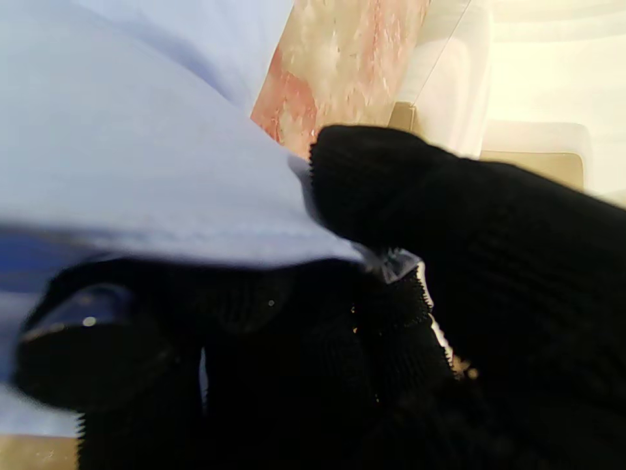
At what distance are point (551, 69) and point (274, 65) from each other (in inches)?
16.45

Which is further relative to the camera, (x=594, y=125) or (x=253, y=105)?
(x=594, y=125)

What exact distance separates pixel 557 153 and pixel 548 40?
0.198m

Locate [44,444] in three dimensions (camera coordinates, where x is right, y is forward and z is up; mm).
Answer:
(-126, 169, -99)

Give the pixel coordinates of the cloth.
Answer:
[67,164]

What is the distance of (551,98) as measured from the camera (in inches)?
17.80

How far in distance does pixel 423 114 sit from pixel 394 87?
6.4 cm

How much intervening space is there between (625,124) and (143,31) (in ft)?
1.651

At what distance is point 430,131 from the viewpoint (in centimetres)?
50.0

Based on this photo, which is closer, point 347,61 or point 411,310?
point 411,310

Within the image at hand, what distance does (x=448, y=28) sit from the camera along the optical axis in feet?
1.862

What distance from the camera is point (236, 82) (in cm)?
23.9

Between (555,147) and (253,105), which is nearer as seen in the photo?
(253,105)

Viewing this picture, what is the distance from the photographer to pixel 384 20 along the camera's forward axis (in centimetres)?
45.3

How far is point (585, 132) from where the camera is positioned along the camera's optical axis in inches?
16.33

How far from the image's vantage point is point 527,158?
429 millimetres

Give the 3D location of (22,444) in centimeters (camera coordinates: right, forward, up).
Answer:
(-12.9, 16.1, -9.3)

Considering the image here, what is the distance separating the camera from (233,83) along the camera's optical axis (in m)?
0.236
